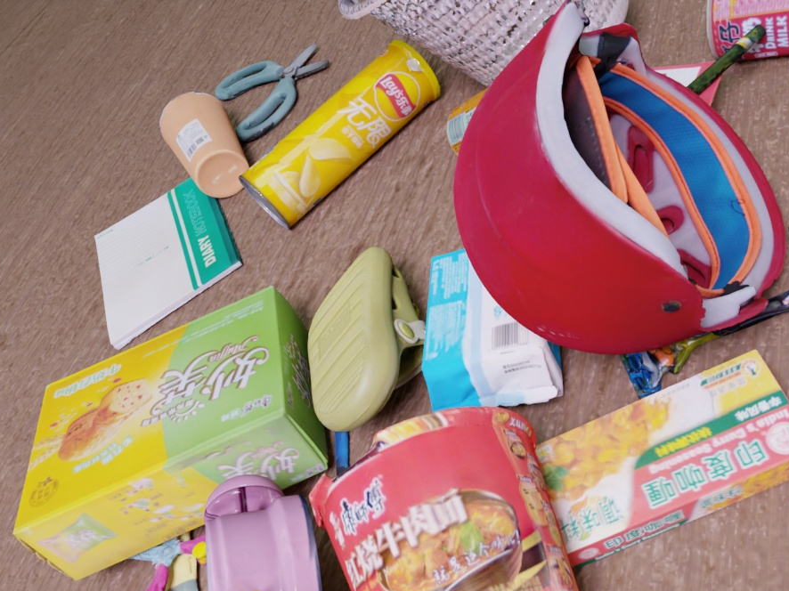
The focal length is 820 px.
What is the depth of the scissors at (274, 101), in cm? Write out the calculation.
Edge pixels: (219, 99), (317, 46)
Actual size across the line of sight ≈ 13.5 cm
Apparent size = √((317 − 219)² + (99 − 46)²) = 111 px
Depth = focal length × actual size / apparent size = 820 × 13.5 / 111 = 99.7 cm
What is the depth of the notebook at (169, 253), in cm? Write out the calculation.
Edge pixels: (103, 299), (224, 214)
Actual size across the line of sight ≈ 15.8 cm
Apparent size = √((224 − 103)² + (299 − 214)²) = 148 px
Depth = focal length × actual size / apparent size = 820 × 15.8 / 148 = 87.5 cm
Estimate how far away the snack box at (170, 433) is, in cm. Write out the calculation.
Edge pixels: (18, 508), (309, 377)
Actual size across the line of sight ≈ 24.4 cm
Apparent size = √((309 − 18)² + (508 − 377)²) = 319 px
Depth = focal length × actual size / apparent size = 820 × 24.4 / 319 = 62.7 cm
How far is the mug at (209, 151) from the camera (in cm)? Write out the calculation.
Edge pixels: (178, 95), (231, 196)
Actual size across the line of sight ≈ 12.7 cm
Apparent size = √((231 − 178)² + (196 − 95)²) = 114 px
Depth = focal length × actual size / apparent size = 820 × 12.7 / 114 = 91.4 cm
